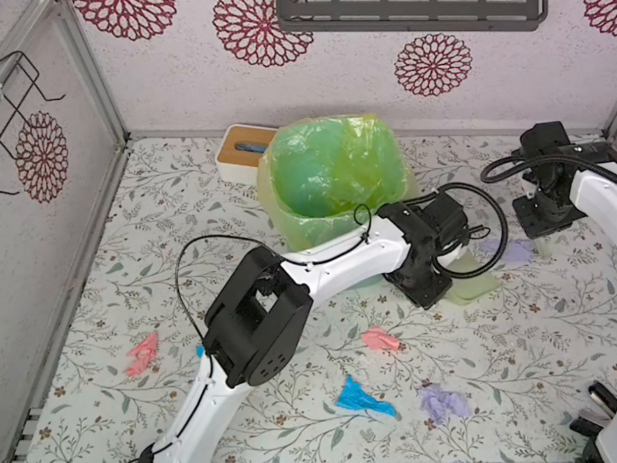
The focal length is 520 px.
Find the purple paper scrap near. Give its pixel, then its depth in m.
(440, 402), 0.837 m
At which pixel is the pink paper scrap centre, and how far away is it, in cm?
(376, 337), 90.6 cm
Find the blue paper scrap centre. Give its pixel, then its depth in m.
(352, 394), 0.859 m
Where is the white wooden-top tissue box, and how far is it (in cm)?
(240, 149), 113.3 cm
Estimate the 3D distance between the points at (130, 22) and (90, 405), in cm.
71.1
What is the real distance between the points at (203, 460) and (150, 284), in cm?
42.0
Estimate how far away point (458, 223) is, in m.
0.78
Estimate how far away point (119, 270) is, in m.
1.01
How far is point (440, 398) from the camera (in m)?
0.85
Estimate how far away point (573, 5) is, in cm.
103.5
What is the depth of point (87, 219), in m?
1.14
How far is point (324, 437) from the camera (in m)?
0.82
